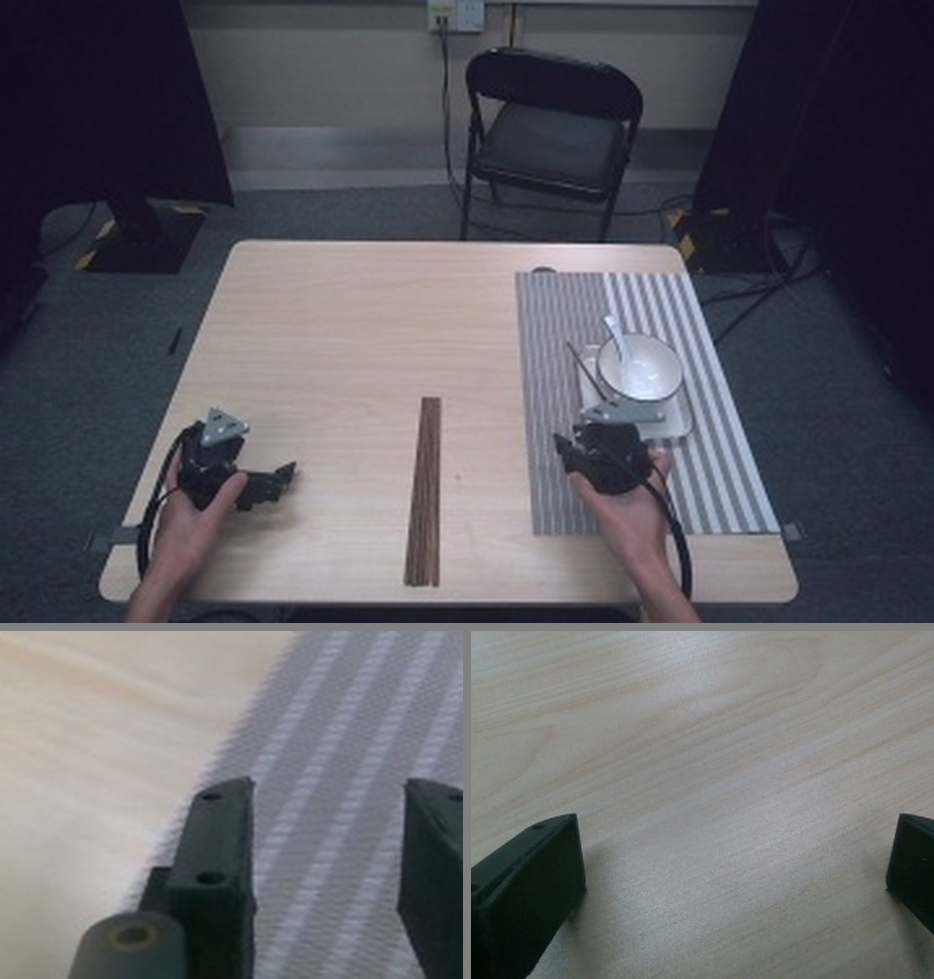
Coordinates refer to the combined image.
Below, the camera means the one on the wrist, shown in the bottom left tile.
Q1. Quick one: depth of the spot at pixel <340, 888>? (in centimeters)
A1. 15.0 cm

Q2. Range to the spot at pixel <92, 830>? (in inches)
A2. 6.5 in

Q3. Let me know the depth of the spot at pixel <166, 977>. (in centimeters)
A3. 6.4 cm

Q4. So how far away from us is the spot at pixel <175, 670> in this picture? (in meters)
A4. 0.189 m

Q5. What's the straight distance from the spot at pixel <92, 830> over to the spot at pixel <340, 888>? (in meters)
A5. 0.064 m

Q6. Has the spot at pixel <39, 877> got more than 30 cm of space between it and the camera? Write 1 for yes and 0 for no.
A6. 0

